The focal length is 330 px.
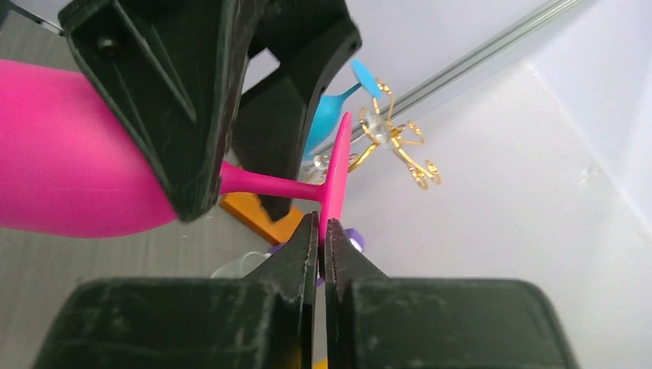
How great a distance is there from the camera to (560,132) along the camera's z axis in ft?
2.130

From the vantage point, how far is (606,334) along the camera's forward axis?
52.3 centimetres

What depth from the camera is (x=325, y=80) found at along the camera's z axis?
195 mm

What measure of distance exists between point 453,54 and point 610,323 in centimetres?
61.6

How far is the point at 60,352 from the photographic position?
1.18 inches

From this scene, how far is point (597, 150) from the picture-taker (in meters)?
0.606

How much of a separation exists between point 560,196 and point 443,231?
230 millimetres

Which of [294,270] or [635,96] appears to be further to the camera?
[635,96]

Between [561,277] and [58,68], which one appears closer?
[58,68]

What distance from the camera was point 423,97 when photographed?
856 mm

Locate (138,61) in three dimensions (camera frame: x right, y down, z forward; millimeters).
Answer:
(-65, -43, 113)

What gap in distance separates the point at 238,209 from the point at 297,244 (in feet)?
1.793

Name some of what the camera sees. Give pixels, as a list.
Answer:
- gold rack [398, 150]

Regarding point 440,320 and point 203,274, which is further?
point 203,274

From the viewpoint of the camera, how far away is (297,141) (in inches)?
7.46

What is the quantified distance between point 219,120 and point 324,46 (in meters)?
0.102

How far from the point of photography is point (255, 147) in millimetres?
195

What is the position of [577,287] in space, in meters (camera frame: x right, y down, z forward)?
(0.427, 0.174, 0.562)
